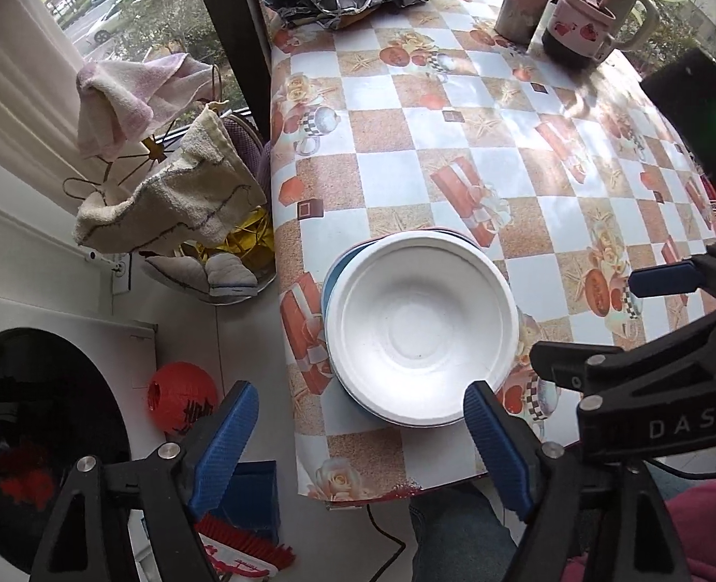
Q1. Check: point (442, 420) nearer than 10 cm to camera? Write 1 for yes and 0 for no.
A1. 0

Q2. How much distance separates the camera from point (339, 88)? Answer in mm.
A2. Around 331 mm.

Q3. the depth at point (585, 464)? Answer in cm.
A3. Close to 6.2 cm.

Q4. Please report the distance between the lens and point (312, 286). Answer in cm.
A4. Estimated at 27.6 cm.

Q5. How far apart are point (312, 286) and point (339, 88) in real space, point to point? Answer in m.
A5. About 0.250 m, straight-line.

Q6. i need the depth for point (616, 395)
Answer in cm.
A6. 6.3 cm.

